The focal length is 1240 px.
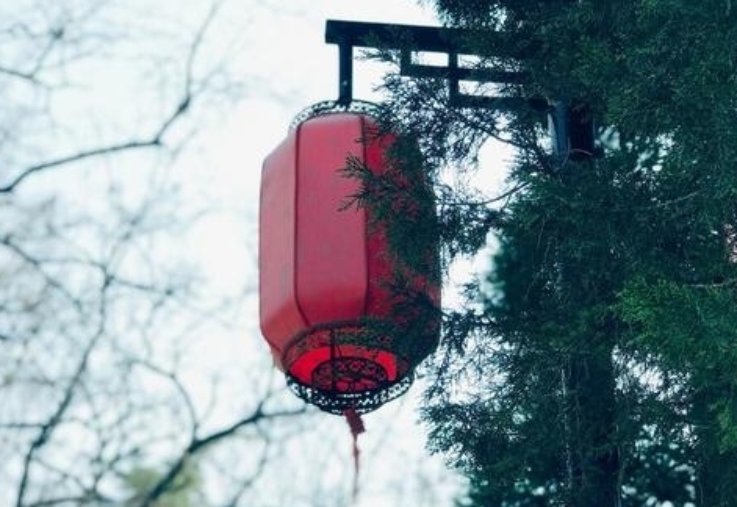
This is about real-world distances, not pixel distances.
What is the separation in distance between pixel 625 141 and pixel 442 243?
731 mm

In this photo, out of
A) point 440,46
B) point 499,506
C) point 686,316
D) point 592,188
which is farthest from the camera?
point 499,506

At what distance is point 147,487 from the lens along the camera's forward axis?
7.38m

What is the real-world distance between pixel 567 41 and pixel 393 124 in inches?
27.4

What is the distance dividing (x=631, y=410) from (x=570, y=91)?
107 cm

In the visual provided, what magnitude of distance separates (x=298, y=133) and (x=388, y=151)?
35 cm

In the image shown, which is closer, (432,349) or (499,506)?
(432,349)

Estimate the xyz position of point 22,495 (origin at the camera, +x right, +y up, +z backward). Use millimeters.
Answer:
(-1784, -1248, -6338)

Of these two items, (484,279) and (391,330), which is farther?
(484,279)

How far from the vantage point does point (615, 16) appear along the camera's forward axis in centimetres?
392

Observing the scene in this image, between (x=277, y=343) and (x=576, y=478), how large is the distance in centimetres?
108

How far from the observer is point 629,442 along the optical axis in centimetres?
397

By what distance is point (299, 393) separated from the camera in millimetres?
4375

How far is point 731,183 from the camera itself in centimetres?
318

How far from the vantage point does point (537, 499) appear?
6.98m

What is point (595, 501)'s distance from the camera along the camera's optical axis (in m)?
3.84

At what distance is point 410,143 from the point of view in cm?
437

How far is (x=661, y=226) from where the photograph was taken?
3.66 metres

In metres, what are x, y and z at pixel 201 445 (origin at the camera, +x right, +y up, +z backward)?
(-1.03, -1.18, -7.61)

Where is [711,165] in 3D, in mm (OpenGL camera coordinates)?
(898, 232, -3266)

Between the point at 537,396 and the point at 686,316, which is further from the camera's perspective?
the point at 537,396

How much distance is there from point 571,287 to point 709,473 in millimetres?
738

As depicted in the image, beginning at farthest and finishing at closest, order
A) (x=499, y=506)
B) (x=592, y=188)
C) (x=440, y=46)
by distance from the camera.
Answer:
(x=499, y=506), (x=440, y=46), (x=592, y=188)
